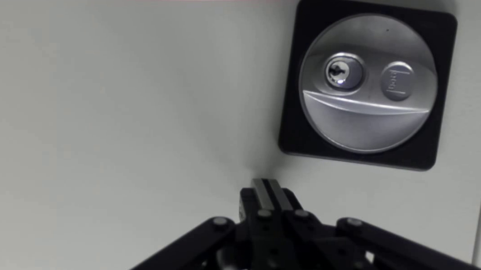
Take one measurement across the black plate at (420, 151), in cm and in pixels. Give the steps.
Physical span ≈ 8.8 cm
Edge pixels: (288, 72), (446, 94)
Span in the image = √((446 - 288)² + (94 - 72)²) = 160 px
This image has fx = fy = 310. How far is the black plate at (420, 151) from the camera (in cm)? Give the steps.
Depth = focal length × physical span / span in the image = 310 × 8.8 / 160 = 17.1 cm
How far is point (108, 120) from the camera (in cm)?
17.9
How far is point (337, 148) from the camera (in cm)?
17.6
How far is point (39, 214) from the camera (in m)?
0.190
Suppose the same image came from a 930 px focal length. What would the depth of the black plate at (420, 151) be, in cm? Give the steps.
Depth = focal length × physical span / span in the image = 930 × 8.8 / 160 = 51.2 cm
